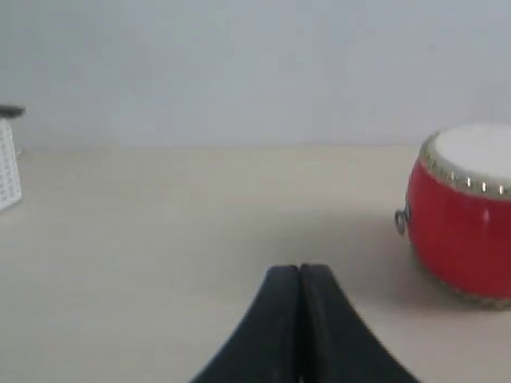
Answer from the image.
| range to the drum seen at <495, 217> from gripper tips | 30 centimeters. |
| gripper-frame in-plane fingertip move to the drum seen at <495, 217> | Right by 14 centimeters; down by 10 centimeters. |
